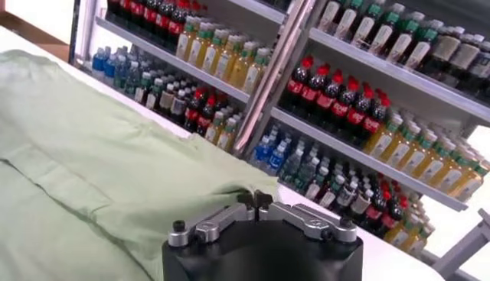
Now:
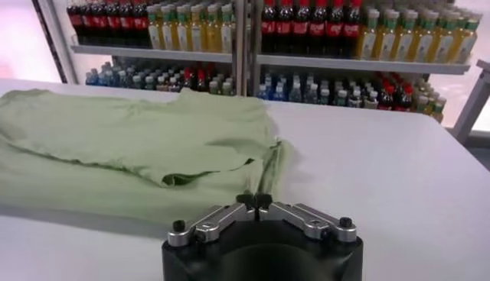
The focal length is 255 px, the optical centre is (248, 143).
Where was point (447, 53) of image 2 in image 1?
[451, 185]
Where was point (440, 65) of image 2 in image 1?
[441, 193]
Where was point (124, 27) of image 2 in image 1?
[156, 24]
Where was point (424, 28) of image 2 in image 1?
[438, 153]
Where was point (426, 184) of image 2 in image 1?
out of view
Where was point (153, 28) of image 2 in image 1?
[184, 37]
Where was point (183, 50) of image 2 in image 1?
[204, 70]
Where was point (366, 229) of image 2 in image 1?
out of view
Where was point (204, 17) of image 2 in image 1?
[237, 49]
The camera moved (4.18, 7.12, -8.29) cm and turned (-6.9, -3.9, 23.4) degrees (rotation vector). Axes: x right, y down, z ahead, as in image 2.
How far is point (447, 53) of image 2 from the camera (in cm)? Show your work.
In image 1: (451, 185)
Lens distortion: small
Without the rotation = (451, 185) rotated by (6.9, 3.9, -23.4) degrees = (476, 63)
Disparity in x = 476 - 447 = 29 px
Pixels from centre = 476 - 248 = 228 px
Depth = (focal length * move right - pixels from centre * move ahead) / disparity = (255 * 4.18 - 228 * (-8.29)) / 29 = (1065.9 - (-1890.12)) / 29 = 2956.02 / 29 = 101.9 cm
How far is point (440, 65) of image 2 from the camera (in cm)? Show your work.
In image 1: (441, 193)
Lens distortion: small
Without the rotation = (441, 193) rotated by (6.9, 3.9, -23.4) degrees = (468, 76)
Disparity in x = 468 - 440 = 28 px
Pixels from centre = 468 - 248 = 220 px
Depth = (focal length * move right - pixels from centre * move ahead) / disparity = (255 * 4.18 - 220 * (-8.29)) / 28 = (1065.9 - (-1823.8)) / 28 = 2889.7 / 28 = 103.2 cm
